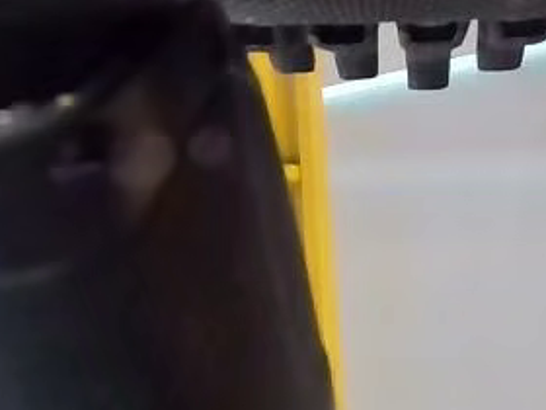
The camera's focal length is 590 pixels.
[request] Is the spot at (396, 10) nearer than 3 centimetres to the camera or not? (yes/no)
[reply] no
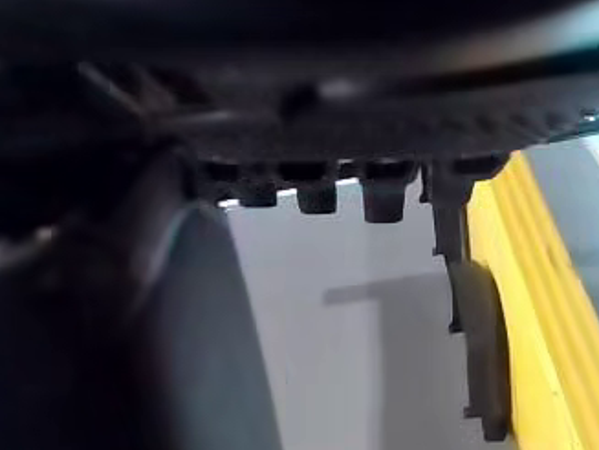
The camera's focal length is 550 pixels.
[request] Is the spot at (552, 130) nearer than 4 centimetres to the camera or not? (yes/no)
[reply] no
